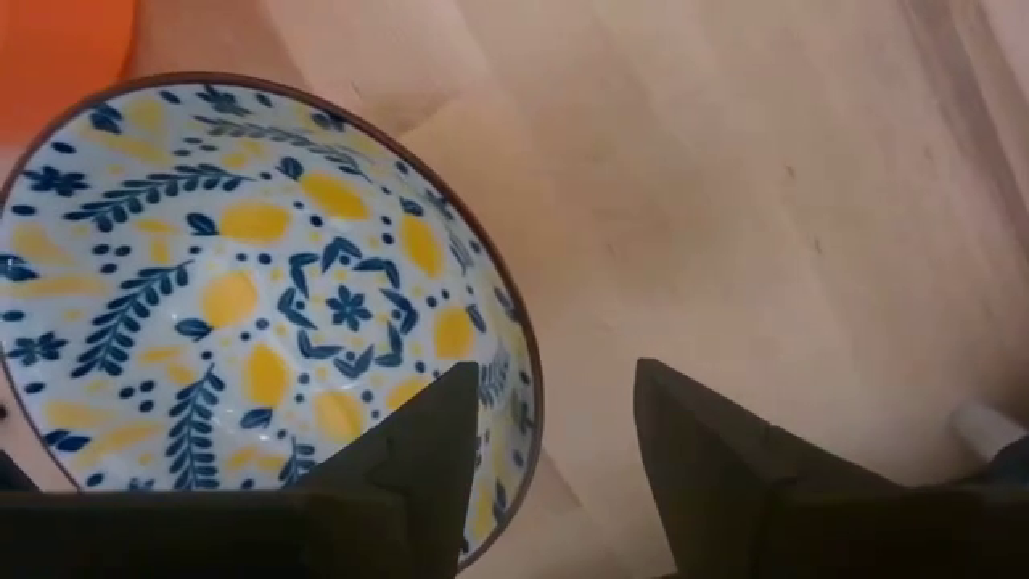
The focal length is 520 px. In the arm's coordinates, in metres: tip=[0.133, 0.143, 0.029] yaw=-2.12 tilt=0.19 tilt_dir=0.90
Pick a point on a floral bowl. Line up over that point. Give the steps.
Floral bowl: pixel (243, 306)
Going straight down, the gripper lands at: (576, 307)
Offset right in the picture ≈ -0.089 m
Offset up in the picture ≈ 0.003 m
Picture right, in the arm's axes = (cos(yaw), sin(yaw)) = (cos(-2.12), sin(-2.12)) = (-0.522, -0.853)
Picture up, in the arm's axes = (-sin(yaw), cos(yaw)) = (0.853, -0.522)
Move = offset right * picture right + offset up * picture up = -0.089 * (-0.522, -0.853) + 0.003 * (0.853, -0.522) = (0.049, 0.074) m
Target = tip + move = (0.133, 0.143) + (0.049, 0.074) = (0.182, 0.217) m
Distance to move = sqrt(0.049^2 + 0.074^2) = 0.089 m
Lined up before the move (within 0.02 m)? 0.089 >= 0.02, so no
